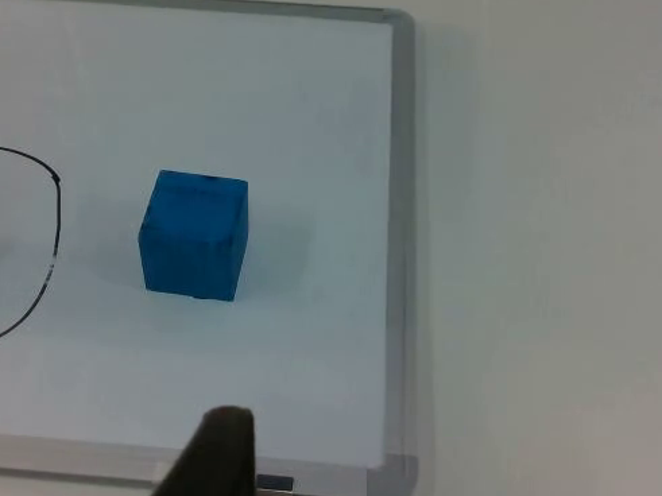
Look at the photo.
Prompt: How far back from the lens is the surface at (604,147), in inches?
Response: 21.5

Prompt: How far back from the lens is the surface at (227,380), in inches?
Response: 16.5

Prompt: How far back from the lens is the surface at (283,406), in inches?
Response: 16.2

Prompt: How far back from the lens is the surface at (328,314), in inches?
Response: 17.6

